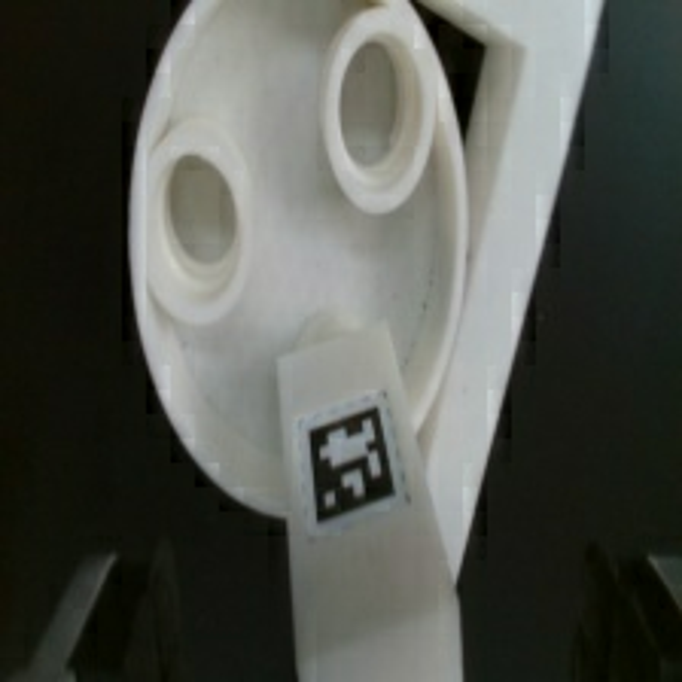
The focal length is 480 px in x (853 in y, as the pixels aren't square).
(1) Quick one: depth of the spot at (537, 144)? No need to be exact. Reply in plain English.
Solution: In this image, the depth of the spot at (537, 144) is roughly 6 inches.
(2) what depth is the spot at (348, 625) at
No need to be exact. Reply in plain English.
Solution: The z-distance from the camera to the spot at (348, 625) is 4 inches.
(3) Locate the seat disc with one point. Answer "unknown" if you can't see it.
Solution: (275, 275)
